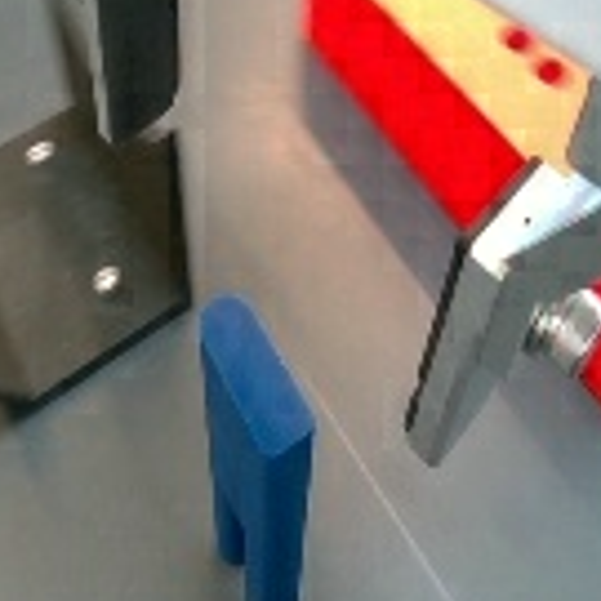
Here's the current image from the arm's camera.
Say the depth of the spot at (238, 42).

40.7 cm.

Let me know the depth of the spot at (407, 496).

27.2 cm.

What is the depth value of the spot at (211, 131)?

37.0 cm.

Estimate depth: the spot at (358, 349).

30.5 cm.

